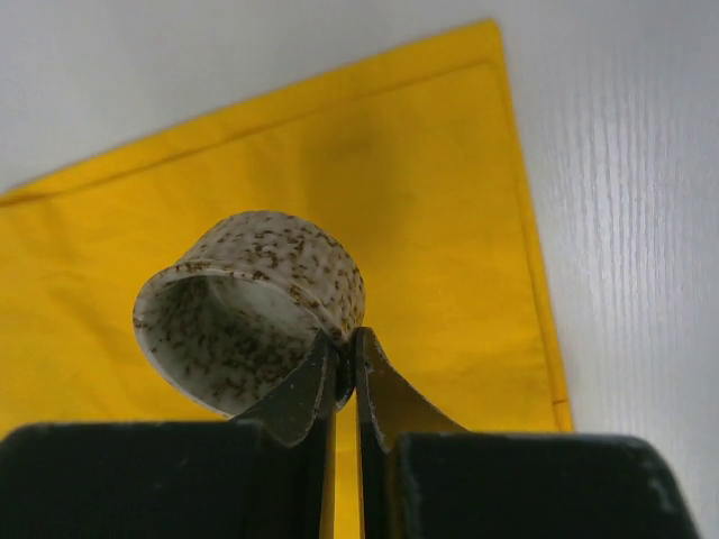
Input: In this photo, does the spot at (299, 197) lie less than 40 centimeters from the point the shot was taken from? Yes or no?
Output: yes
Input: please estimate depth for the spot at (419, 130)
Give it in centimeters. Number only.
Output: 18.4
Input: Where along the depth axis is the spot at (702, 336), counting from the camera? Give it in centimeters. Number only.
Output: 19.2
